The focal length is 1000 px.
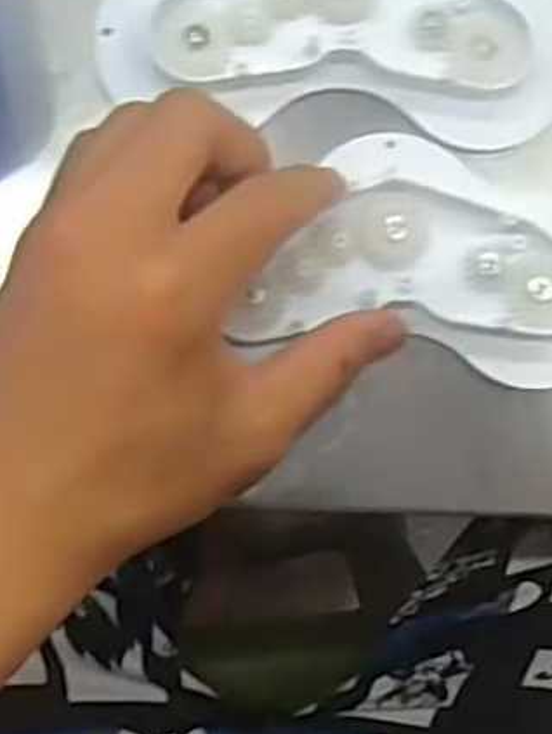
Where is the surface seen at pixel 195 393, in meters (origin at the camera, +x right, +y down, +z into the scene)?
(-0.020, 0.006, 0.247)

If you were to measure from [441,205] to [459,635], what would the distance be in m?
0.26

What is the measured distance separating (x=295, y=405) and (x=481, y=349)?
72 millimetres

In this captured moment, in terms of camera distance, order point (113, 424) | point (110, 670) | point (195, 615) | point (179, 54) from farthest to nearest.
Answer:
point (195, 615) > point (110, 670) > point (179, 54) > point (113, 424)

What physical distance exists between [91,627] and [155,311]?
0.852 ft

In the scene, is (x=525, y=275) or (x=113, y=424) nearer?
(x=113, y=424)

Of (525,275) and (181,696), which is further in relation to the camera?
(181,696)

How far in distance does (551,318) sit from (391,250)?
55 millimetres

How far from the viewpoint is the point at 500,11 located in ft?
1.04

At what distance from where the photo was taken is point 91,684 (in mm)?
438

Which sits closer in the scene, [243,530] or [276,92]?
[276,92]

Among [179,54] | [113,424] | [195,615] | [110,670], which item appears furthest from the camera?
[195,615]

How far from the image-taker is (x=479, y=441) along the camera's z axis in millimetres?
479

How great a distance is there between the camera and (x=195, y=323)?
24.5 cm

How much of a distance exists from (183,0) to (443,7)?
3.29 inches

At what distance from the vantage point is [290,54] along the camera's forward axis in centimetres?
31.3

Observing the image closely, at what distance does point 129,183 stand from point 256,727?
322 millimetres

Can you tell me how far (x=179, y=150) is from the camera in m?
0.27

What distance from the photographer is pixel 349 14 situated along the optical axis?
0.32 meters

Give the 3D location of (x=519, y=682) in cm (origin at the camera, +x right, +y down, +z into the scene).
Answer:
(11.7, 15.2, 47.1)

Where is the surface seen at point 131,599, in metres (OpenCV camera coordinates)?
(-0.069, 0.112, 0.481)

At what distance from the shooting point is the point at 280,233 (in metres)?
0.27

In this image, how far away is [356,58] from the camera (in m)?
0.32
